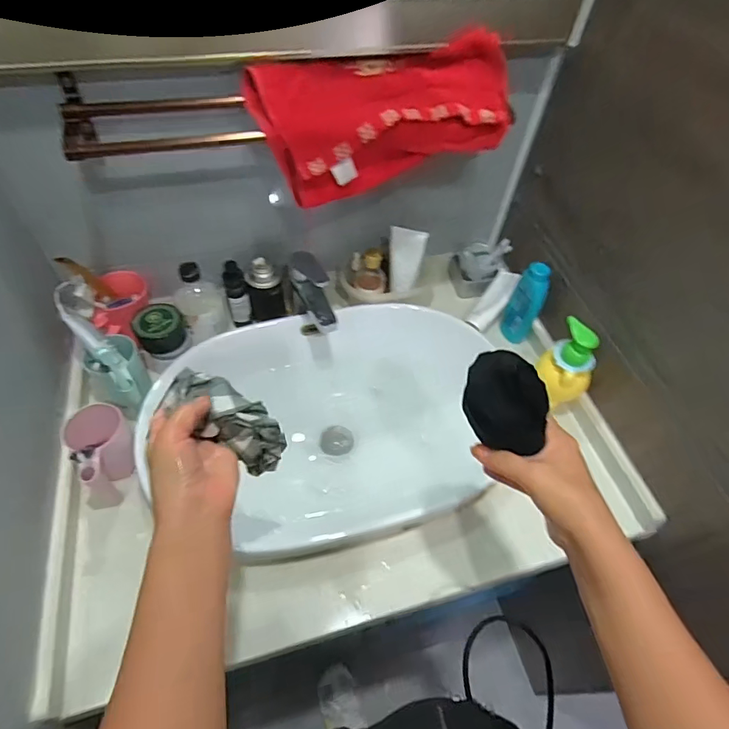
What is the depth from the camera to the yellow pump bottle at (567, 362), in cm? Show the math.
Opposite edges: (596, 334), (549, 404)
Real span across the line of sight ≈ 13.5 cm
Apparent span = sqrt((596 - 549)^2 + (404 - 334)^2) = 84 px
Focal length ≈ 460 px
Depth = focal length * real span / apparent span = 460 * 13.5 / 84 = 73.9 cm
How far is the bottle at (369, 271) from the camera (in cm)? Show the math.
Opposite edges: (371, 248), (371, 293)
Real span across the line of sight ≈ 8.1 cm
Apparent span = 293 - 248 = 45 px
Depth = focal length * real span / apparent span = 460 * 8.1 / 45 = 82.8 cm
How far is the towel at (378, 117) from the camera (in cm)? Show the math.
Opposite edges: (247, 110), (507, 66)
Real span across the line of sight ≈ 34.4 cm
Apparent span = sqrt((507 - 247)^2 + (110 - 66)^2) = 264 px
Depth = focal length * real span / apparent span = 460 * 34.4 / 264 = 59.9 cm
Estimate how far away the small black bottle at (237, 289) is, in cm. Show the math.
Opposite edges: (228, 260), (244, 325)
Real span across the line of sight ≈ 11.9 cm
Apparent span = sqrt((244 - 228)^2 + (325 - 260)^2) = 67 px
Depth = focal length * real span / apparent span = 460 * 11.9 / 67 = 81.7 cm
